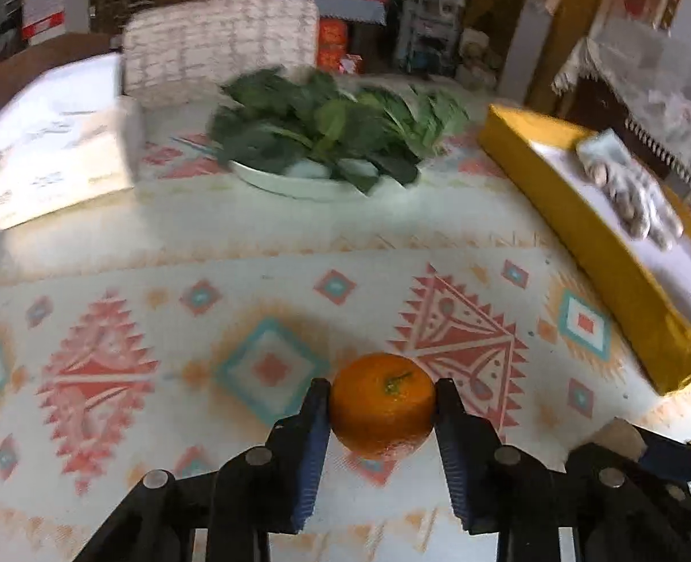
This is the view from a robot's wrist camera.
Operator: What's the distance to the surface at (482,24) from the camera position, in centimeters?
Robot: Somewhere near 259.7 cm.
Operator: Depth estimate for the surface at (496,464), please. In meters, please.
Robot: Estimated at 0.069 m.
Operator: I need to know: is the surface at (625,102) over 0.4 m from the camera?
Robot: yes
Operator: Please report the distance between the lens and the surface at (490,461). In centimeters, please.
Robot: 7.1 cm, roughly.
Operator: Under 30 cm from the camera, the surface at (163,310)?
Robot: yes
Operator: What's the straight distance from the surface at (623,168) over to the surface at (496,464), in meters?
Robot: Close to 0.378 m.
